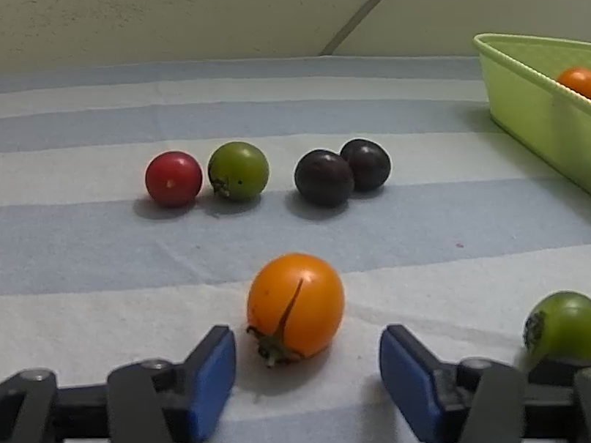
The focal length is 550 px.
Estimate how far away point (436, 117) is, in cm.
35.9
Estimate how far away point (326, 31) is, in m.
0.489
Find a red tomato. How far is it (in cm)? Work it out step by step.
Position in the image: (174, 176)
Endpoints: (145, 179), (202, 179)
Apparent size = 202 - 145 = 57 px
Real size ≈ 2.5 cm
Distance from the camera = focal length × real size / apparent size = 550 × 2.5 / 57 = 24.1 cm
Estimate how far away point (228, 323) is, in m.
0.182
